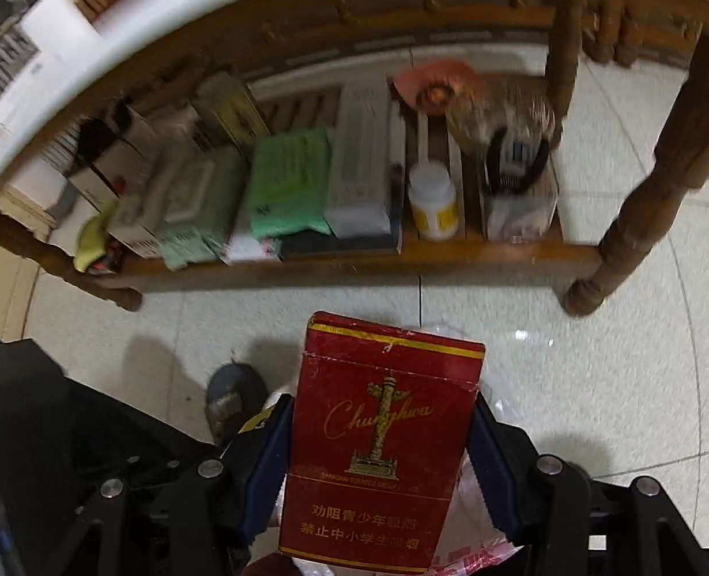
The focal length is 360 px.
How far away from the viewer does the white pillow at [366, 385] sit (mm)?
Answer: White pillow not visible
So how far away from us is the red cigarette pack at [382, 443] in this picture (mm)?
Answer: 99
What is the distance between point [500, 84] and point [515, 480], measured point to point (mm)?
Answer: 548
